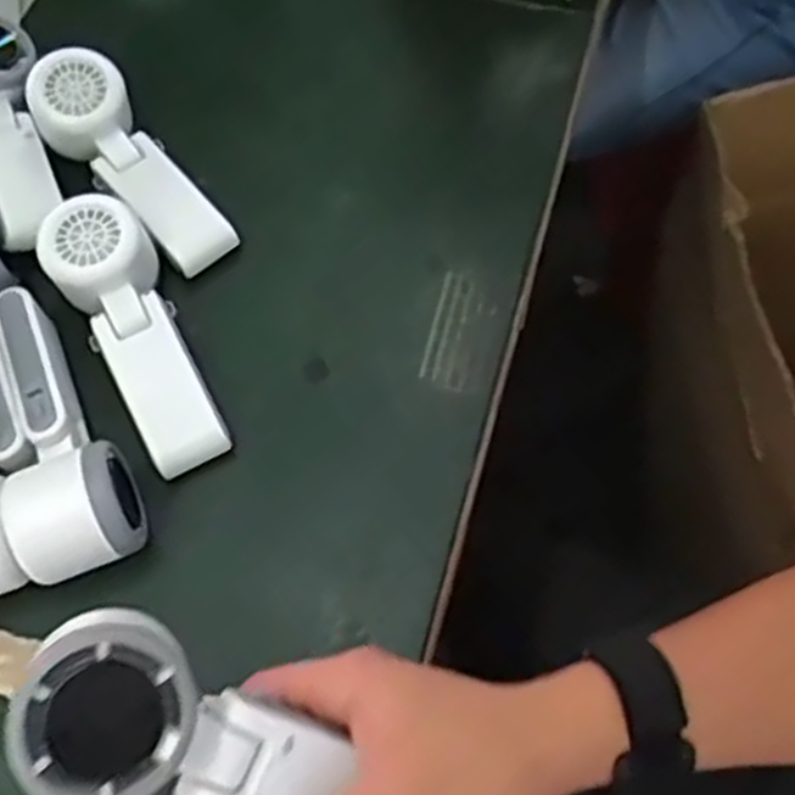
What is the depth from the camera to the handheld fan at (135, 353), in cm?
54.1
